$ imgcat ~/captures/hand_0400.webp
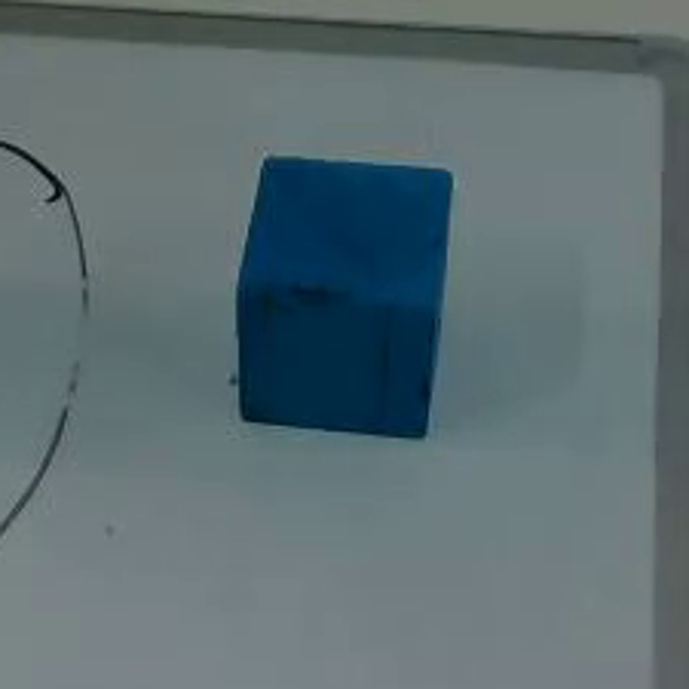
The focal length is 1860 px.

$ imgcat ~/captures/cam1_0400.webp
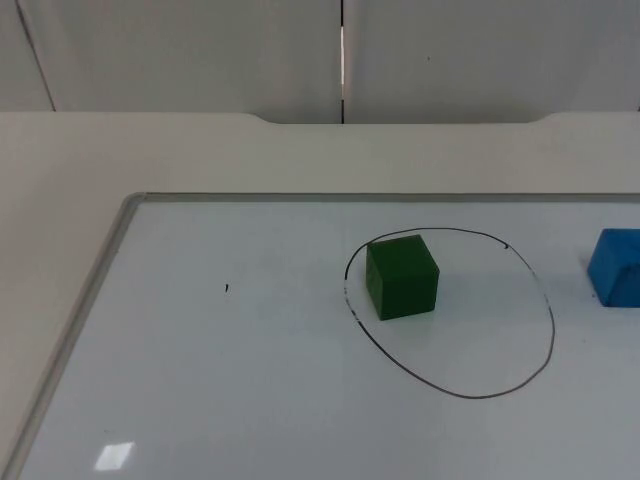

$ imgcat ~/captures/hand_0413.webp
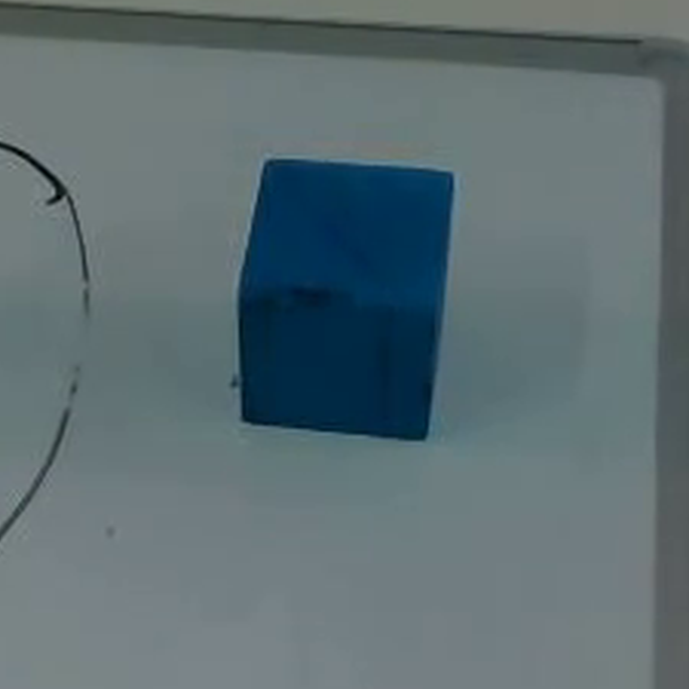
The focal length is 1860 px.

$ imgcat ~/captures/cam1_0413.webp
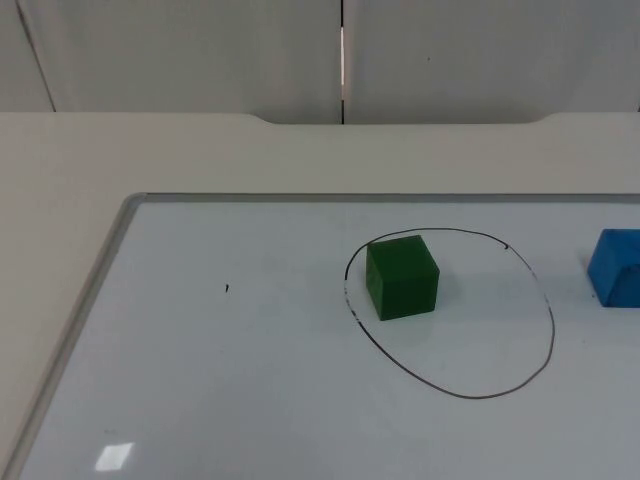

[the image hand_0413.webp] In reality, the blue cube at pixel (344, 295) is 4.9 centimetres wide.
